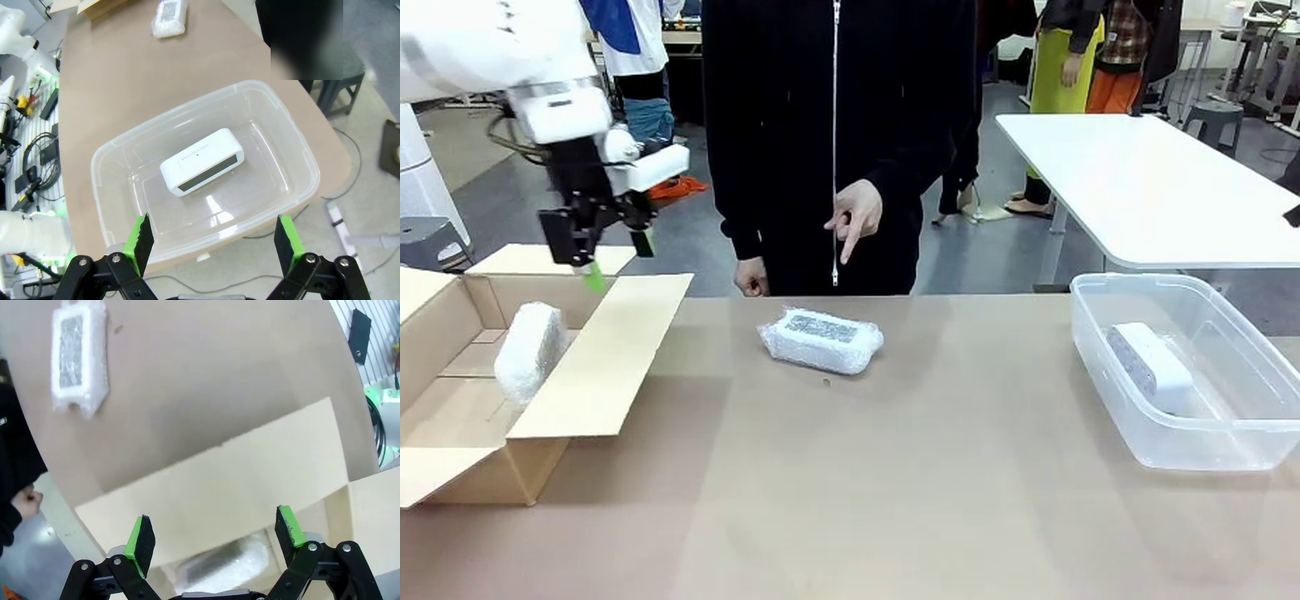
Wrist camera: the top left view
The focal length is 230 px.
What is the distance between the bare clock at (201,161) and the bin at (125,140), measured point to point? Roughly 134 mm
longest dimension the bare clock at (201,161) Roughly 133 mm
